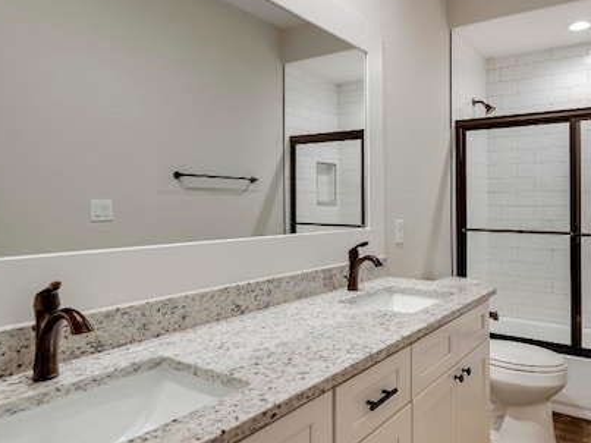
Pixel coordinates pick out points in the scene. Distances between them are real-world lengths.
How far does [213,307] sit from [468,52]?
274 centimetres

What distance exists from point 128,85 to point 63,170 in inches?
11.3

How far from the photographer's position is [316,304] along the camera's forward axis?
1.69 metres

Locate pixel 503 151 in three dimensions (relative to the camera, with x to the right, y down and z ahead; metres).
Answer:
(1.67, -0.56, 3.57)

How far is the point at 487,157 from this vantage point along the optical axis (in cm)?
359

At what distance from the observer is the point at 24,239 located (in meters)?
1.12

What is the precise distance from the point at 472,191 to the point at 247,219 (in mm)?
2199

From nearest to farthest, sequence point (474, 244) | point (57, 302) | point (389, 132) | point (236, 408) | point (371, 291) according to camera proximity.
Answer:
point (236, 408) < point (57, 302) < point (371, 291) < point (389, 132) < point (474, 244)

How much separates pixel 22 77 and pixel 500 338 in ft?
9.62

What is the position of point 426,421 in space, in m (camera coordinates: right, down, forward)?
(0.41, 0.61, 1.44)

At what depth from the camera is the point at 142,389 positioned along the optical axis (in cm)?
112

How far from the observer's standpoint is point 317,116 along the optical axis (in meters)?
1.91

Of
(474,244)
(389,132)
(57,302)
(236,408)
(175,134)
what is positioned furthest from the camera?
(474,244)

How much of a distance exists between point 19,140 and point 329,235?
3.75 feet

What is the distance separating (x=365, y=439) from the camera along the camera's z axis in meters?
1.14

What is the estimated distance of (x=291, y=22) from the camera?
1735 mm

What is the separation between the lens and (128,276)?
4.21 feet

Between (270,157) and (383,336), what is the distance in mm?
771

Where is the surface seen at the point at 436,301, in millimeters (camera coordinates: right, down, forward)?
(564, 318, 1841)

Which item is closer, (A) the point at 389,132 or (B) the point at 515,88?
(A) the point at 389,132

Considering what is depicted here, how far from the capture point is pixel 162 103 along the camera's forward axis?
1.37 meters

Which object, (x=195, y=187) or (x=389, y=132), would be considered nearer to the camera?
(x=195, y=187)

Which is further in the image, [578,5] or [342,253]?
[578,5]
